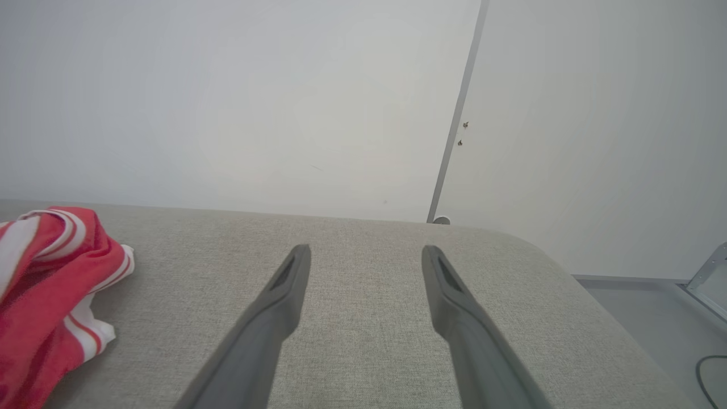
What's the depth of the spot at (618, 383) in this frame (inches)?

Approximately 8.7 in.

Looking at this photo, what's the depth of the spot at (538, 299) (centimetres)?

Roughly 30.2 cm.

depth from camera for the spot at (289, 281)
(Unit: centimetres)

9.0 cm or so.

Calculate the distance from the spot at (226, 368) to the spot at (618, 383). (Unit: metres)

It comes to 0.306 m.

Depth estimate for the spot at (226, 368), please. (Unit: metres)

I'd say 0.064 m.

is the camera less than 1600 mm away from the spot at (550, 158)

yes

